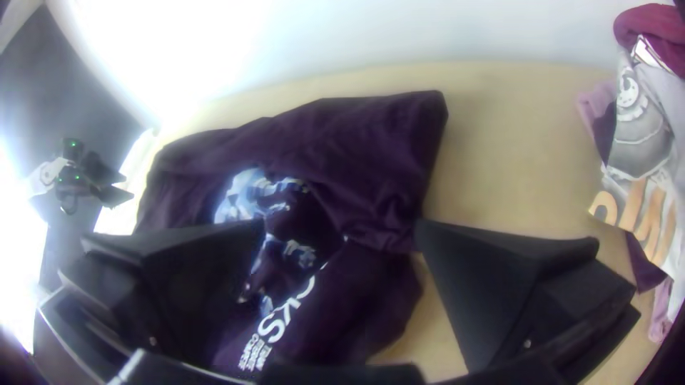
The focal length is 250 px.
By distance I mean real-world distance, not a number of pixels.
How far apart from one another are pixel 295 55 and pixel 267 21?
0.348 feet

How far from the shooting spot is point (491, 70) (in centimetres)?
27.6

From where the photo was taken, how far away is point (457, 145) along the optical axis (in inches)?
9.29

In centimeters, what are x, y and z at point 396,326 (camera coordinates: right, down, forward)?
(4.0, 12.1, 15.0)

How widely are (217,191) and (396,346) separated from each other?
0.302m

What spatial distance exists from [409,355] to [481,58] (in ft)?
1.554

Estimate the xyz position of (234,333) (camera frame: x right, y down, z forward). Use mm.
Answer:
(-98, 153, 165)

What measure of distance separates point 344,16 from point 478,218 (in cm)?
40.4

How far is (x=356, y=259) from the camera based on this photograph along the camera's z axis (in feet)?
0.590

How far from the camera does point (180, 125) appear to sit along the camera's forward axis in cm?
58.2

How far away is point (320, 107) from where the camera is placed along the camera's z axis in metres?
0.285

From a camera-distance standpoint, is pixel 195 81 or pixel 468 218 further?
pixel 195 81

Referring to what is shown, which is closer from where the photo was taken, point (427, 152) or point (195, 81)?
point (427, 152)

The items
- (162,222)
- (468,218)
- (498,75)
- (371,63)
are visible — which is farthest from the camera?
(371,63)

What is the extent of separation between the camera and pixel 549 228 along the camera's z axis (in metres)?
0.151

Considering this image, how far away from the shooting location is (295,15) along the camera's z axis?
418 millimetres

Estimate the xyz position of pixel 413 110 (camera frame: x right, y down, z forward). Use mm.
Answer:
(66, -50, 220)

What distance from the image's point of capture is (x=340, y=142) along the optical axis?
0.789 ft

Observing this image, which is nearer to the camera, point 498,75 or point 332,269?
point 332,269

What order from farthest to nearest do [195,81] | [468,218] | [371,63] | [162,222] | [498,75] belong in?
[195,81] → [371,63] → [162,222] → [498,75] → [468,218]

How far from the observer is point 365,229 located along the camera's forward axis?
7.47 inches

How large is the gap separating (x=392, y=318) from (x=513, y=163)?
179mm

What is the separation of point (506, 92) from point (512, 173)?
0.119m
